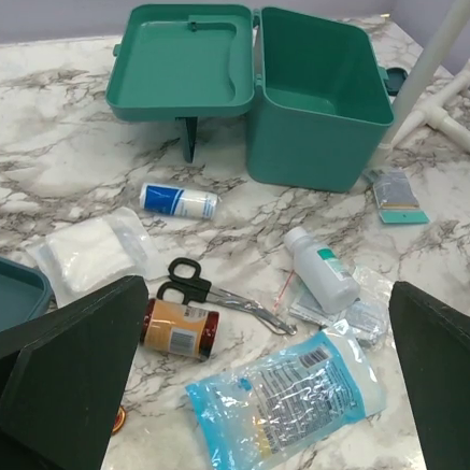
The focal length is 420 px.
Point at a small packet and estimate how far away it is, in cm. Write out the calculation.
Pixel: (83, 256)
Edge pixels: (46, 276), (150, 238)
Span in the image = √((150 − 46)² + (276 − 238)²) = 111 px
Physical span ≈ 10.5 cm
Depth = focal length × physical span / span in the image = 420 × 10.5 / 111 = 39.7 cm
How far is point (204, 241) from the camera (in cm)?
47.1
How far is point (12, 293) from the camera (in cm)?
38.4
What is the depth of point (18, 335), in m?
0.092
